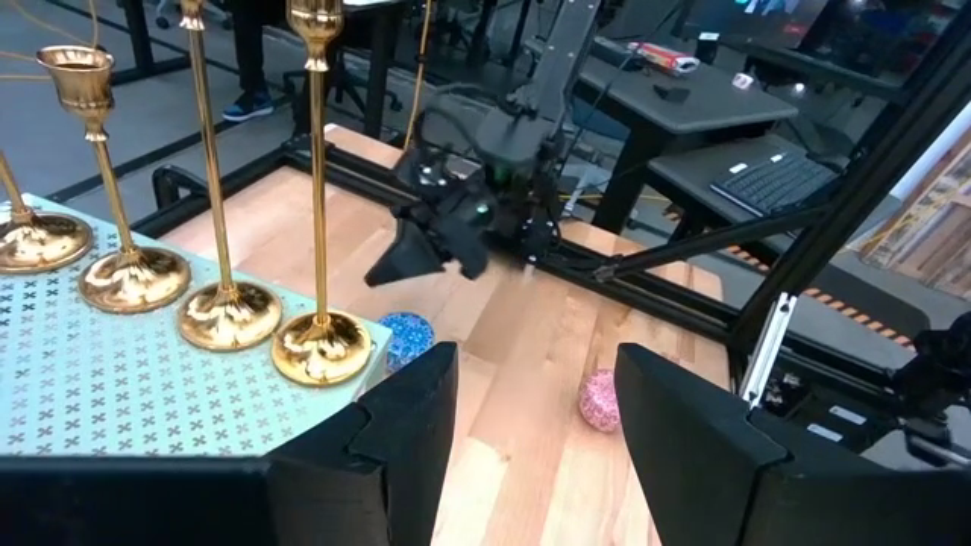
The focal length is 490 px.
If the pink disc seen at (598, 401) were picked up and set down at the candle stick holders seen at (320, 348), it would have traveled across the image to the left.
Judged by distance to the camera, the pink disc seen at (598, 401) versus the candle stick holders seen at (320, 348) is farther.
